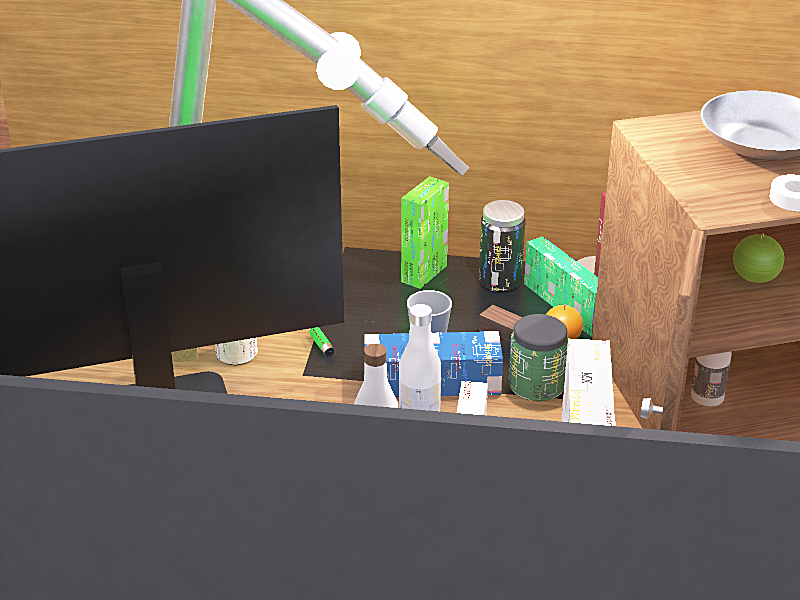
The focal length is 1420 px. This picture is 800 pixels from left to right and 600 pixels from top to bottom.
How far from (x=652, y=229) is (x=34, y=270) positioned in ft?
2.80

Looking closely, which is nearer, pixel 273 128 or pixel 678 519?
pixel 678 519

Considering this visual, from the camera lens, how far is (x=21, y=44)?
2.65 meters

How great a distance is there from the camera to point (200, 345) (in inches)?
82.12

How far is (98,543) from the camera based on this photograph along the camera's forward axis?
1.88 meters

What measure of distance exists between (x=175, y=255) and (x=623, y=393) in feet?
2.35

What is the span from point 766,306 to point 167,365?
865mm

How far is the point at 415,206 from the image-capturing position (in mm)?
2344

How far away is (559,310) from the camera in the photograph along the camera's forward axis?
2.28 metres

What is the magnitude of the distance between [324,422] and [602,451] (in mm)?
334

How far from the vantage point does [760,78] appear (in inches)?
98.37

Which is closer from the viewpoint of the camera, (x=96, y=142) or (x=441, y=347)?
(x=96, y=142)

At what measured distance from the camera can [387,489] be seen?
175.9cm

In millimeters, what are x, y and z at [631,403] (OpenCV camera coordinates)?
(351, 157, 2155)

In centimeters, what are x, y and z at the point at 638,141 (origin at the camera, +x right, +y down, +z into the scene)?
(33.9, -22.6, 202.0)

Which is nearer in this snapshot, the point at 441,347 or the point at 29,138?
the point at 441,347

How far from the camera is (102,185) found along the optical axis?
6.224 ft
